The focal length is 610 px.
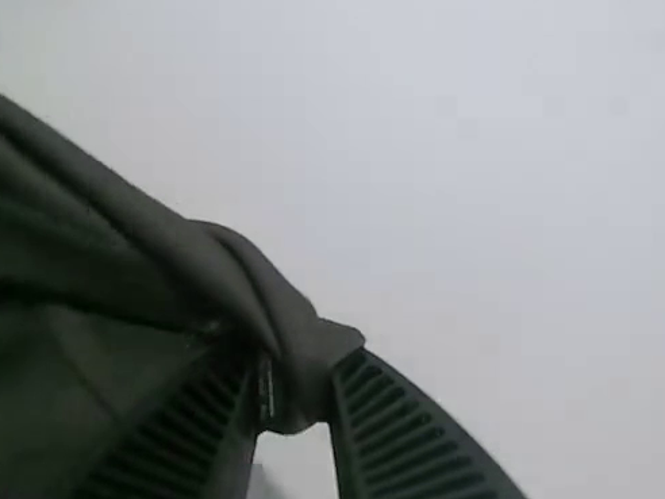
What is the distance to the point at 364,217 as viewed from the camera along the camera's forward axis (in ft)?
0.894

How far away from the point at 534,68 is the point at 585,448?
167mm

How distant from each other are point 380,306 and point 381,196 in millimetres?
49

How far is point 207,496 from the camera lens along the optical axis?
0.283ft

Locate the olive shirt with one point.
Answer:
(258, 295)

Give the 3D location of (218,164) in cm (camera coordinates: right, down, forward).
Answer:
(-5.3, -3.9, 28.0)

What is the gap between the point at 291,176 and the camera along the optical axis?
276 millimetres

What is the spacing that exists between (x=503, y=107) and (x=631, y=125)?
55 mm

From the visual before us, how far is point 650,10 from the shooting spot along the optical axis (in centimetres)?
25.6

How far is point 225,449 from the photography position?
0.095 m

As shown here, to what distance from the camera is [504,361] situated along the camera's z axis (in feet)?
0.886

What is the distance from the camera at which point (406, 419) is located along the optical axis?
101mm

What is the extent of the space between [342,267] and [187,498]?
0.633 ft

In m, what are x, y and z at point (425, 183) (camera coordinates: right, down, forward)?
(0.041, -0.029, 0.269)

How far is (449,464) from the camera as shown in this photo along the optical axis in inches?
3.57
